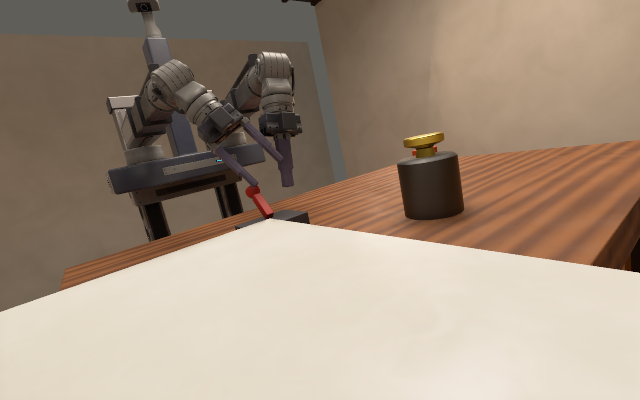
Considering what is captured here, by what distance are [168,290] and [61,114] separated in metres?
4.089

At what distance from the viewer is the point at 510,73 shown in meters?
2.334

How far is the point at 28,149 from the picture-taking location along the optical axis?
3148 mm

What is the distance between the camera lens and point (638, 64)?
1820mm

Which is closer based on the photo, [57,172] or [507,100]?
[507,100]

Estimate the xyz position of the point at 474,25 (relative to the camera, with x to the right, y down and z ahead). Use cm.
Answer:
(120.6, -136.2, 243.6)

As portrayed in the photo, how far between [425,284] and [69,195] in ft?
13.725

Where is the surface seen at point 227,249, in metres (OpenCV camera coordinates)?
(-0.113, 0.061, 0.382)

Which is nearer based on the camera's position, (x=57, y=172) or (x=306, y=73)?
(x=57, y=172)

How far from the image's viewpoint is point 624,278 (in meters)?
0.167

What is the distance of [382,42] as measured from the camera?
312.4cm

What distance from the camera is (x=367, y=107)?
11.488 ft

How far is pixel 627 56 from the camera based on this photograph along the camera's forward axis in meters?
1.845

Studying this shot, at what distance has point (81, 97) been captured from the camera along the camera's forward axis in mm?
3392

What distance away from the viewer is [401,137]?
3253mm

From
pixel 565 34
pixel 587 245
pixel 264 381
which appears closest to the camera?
pixel 264 381

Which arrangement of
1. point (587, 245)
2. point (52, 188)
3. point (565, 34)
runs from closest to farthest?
point (587, 245)
point (565, 34)
point (52, 188)

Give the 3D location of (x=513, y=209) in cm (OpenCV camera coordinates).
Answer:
(26.8, 1.3, 43.2)

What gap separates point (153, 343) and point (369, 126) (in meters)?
3.543

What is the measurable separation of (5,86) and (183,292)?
420.9cm

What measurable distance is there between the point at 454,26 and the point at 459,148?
1.000 m

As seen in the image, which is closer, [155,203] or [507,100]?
[155,203]

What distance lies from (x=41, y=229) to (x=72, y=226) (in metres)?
0.251
